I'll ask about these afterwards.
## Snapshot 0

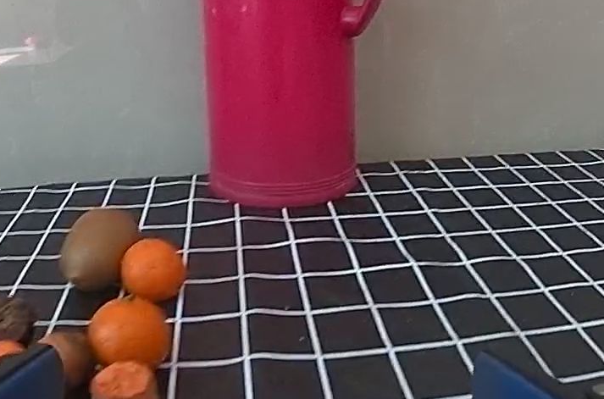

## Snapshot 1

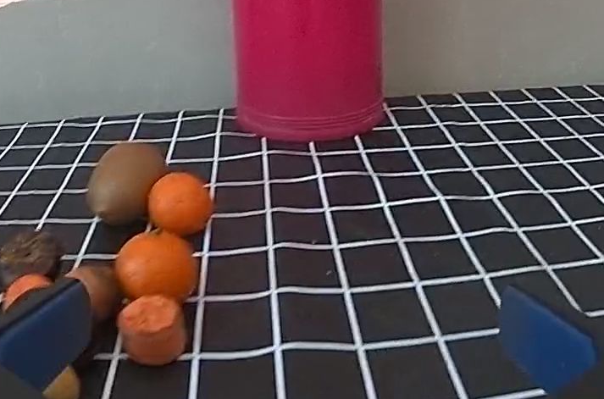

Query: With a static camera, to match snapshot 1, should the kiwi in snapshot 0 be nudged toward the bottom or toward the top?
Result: toward the top
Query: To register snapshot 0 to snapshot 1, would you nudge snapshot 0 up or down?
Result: up
